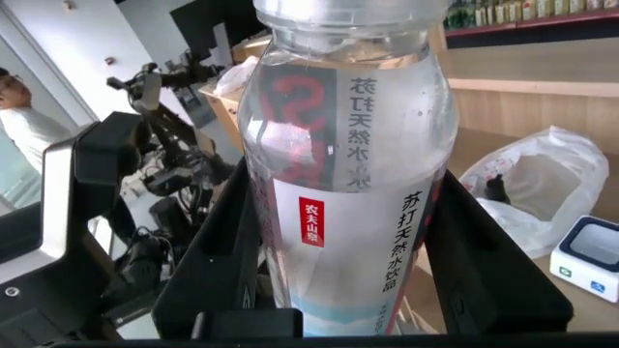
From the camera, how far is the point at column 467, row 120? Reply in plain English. The range from the camera to the point at column 467, row 120 is 100.4 cm.
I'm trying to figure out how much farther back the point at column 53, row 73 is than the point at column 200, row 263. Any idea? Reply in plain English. Relative to the point at column 200, row 263, the point at column 53, row 73 is further back by 349.0 cm.
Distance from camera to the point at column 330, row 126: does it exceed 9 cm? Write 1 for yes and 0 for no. 0
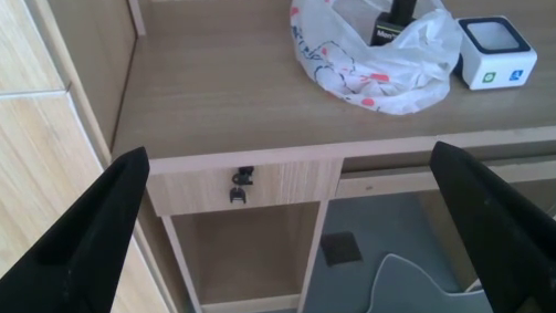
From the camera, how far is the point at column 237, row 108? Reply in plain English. The range from the camera to the point at column 237, row 108 is 53.6 cm.
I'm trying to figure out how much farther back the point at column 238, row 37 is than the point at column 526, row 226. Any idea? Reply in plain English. Relative to the point at column 526, row 226, the point at column 238, row 37 is further back by 57.7 cm.
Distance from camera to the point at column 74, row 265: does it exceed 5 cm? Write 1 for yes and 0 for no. 1
